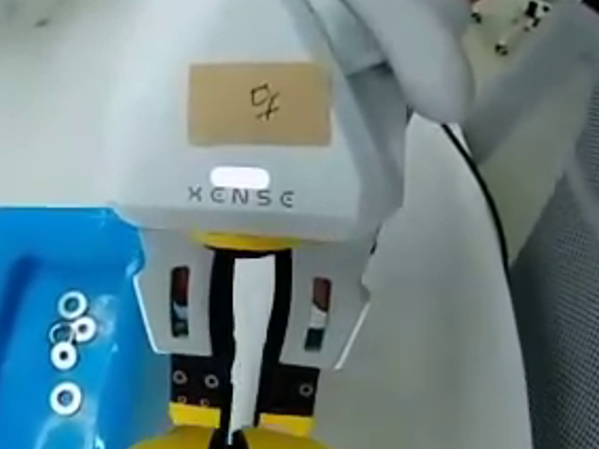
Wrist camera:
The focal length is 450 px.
camera to pixel (49, 191) distance pls
Report lengths in mm.

approximately 311mm

Which of pixel (263, 195) or pixel (106, 414) is the shorter distance from the camera?

pixel (263, 195)

Identify whichever of pixel (458, 274) and pixel (109, 322) lies farther from the camera.

pixel (458, 274)

Which is farther out, pixel (566, 327) or pixel (255, 128)?

pixel (566, 327)

